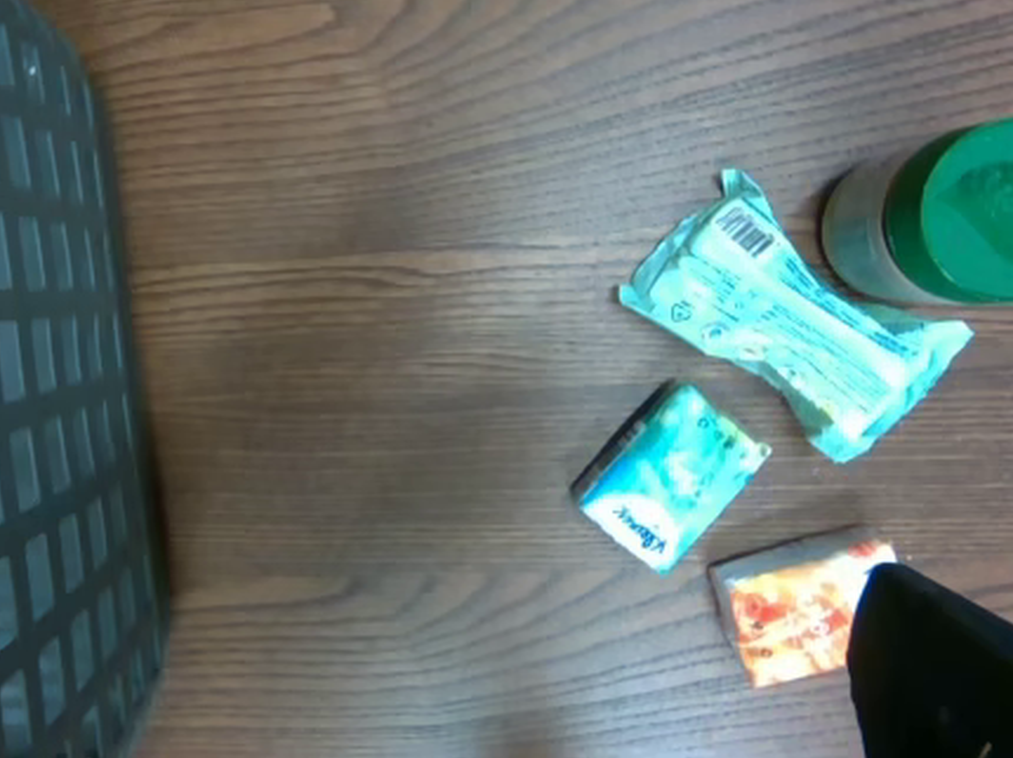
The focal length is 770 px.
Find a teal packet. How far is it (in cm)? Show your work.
Pixel: (853, 358)
Edge pixels: (676, 227), (915, 403)
Size in the image = sqrt((915 - 676)^2 + (403 - 227)^2) = 297 px
Actual size: about 12.4 cm
Distance = focal length * actual size / size in the image = 770 * 12.4 / 297 = 32.1 cm
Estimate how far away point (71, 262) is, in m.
0.308
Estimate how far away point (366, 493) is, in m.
0.386
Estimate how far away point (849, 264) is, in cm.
32.6
